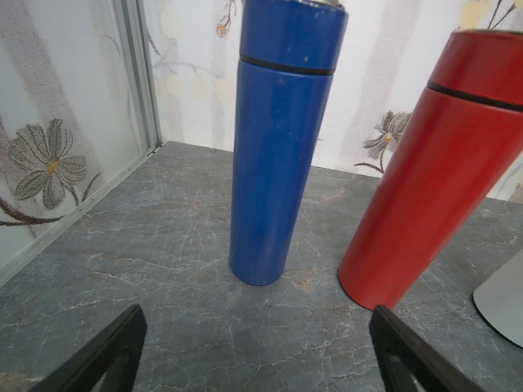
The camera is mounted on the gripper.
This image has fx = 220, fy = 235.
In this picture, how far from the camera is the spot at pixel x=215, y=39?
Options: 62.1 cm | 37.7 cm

37.7 cm

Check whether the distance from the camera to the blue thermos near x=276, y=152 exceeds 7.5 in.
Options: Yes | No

No

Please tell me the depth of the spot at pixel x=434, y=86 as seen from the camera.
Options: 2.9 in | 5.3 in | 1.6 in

5.3 in

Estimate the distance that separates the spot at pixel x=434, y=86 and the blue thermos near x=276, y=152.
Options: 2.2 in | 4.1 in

4.1 in

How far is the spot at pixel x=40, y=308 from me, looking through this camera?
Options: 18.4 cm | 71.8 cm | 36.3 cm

18.4 cm

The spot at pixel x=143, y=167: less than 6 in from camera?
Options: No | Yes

No

